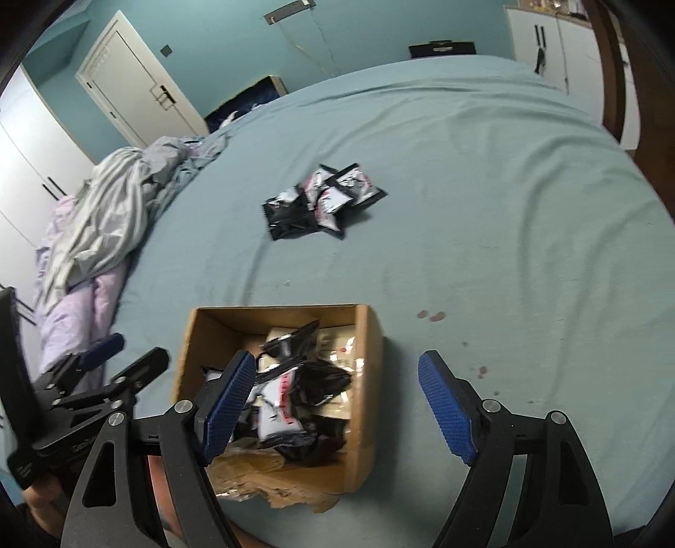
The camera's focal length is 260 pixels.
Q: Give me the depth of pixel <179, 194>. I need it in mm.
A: Approx. 640 millimetres
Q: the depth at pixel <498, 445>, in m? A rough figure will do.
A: Approx. 0.05 metres
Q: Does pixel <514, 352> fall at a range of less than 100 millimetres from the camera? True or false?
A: False
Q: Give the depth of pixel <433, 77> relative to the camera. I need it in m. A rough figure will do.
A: Approx. 0.47 metres
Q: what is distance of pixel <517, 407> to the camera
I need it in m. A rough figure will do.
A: Approx. 0.16 metres
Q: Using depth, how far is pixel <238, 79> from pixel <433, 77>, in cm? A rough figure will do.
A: Approx. 164 centimetres
